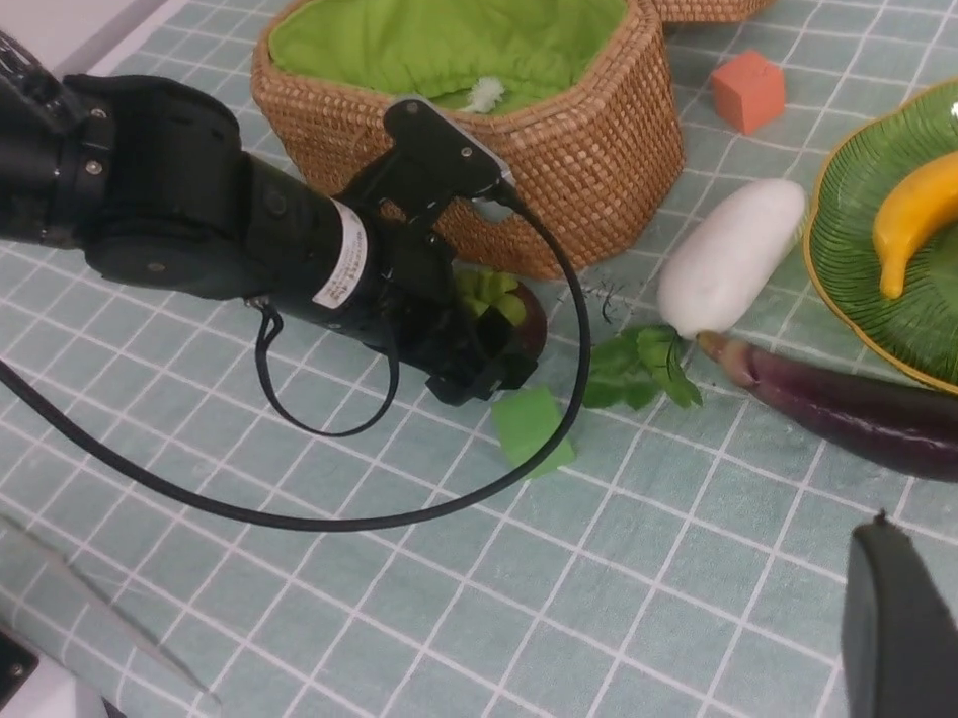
> Check whether the orange cube measures more than 90 millimetres from side to side.
No.
> How far into the scene is the basket at [586, 144], counting from the camera, in millimetres?
That's 530 millimetres.
